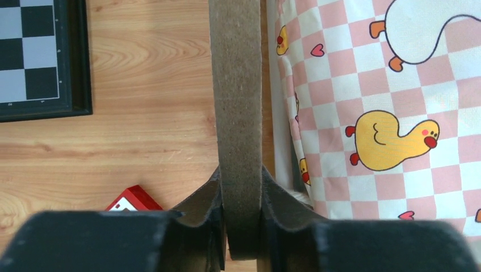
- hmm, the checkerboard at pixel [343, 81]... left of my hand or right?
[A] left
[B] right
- [B]
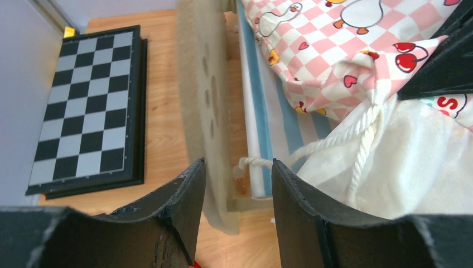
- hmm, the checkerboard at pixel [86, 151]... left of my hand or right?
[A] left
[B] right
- [A]
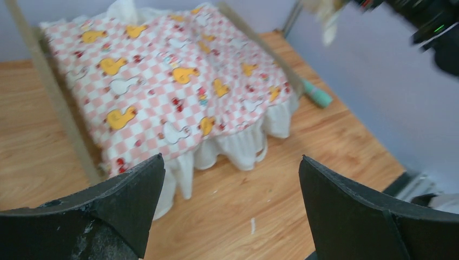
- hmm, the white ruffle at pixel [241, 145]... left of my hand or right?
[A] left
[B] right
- [B]
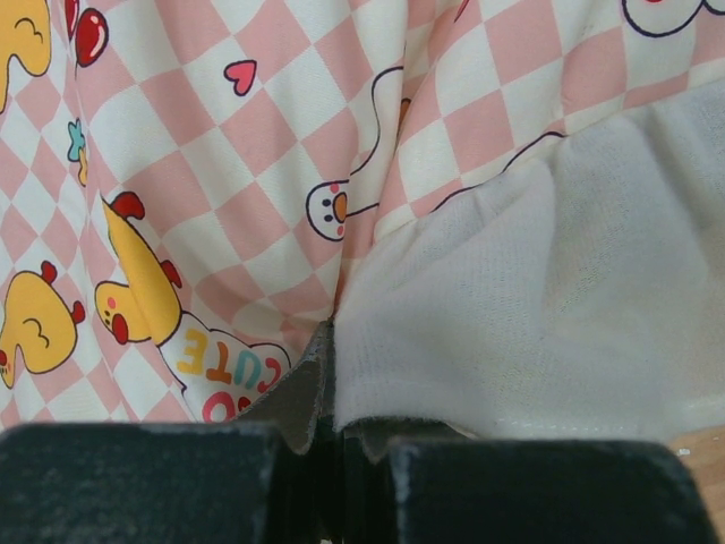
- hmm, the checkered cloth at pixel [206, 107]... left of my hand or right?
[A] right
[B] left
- [B]
